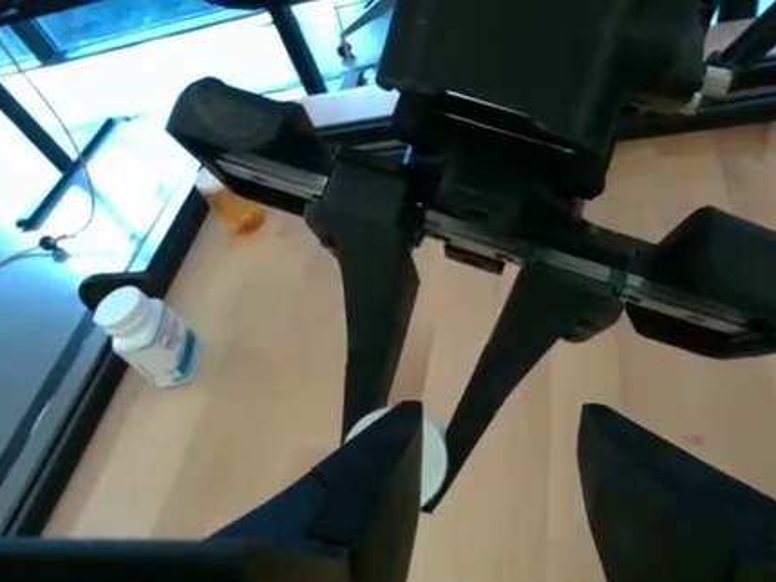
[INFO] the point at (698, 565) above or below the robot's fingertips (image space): Below.
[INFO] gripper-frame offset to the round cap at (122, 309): Left by 26.9 cm / down by 8.5 cm / forward by 33.8 cm.
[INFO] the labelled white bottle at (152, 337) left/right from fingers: Left by 24.9 cm.
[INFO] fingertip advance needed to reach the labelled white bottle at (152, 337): 33.8 cm.
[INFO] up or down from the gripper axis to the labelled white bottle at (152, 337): Down.
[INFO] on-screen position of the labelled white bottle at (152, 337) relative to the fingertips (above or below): Above.
